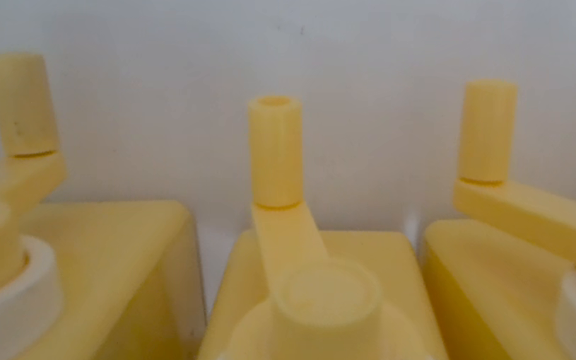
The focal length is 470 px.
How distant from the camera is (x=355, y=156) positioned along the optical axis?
13.4 cm

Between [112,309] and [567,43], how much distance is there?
0.12 metres

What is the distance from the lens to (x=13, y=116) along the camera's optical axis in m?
0.12

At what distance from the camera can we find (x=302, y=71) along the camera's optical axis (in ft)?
0.42

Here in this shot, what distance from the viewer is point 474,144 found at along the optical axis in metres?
0.11

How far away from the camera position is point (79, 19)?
0.13 meters

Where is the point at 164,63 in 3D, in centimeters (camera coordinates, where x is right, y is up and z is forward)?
(-3.2, 2.8, 13.1)

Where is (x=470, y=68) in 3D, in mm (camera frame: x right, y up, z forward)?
(50, 28, 126)

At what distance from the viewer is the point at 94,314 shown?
87mm

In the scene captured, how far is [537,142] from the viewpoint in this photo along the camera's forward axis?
0.13 m

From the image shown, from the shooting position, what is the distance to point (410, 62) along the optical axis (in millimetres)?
127

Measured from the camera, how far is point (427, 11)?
12.4 centimetres

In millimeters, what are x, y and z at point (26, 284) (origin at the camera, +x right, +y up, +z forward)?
(-39, -15, 76)

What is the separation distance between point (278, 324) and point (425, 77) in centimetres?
8.7
